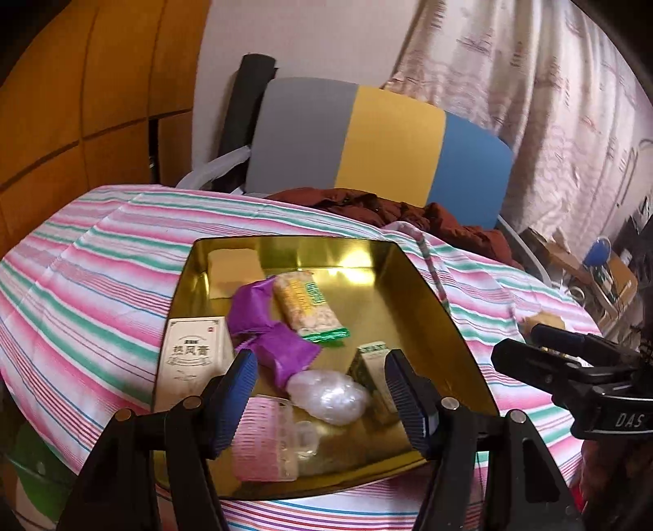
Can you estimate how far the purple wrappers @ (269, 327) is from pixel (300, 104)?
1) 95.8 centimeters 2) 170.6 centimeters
1)

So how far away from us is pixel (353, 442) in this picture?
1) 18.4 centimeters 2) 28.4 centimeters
1)

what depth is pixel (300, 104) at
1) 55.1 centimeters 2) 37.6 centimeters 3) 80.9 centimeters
3)

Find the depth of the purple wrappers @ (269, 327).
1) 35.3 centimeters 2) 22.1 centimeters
2)

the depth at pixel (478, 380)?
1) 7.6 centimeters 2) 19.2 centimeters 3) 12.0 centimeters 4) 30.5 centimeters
2)

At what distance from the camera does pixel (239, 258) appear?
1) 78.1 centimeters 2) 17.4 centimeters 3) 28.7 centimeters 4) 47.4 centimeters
3)

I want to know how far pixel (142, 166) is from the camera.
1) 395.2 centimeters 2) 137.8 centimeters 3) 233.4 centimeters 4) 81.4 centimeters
4)

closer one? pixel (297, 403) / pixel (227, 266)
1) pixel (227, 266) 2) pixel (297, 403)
2)

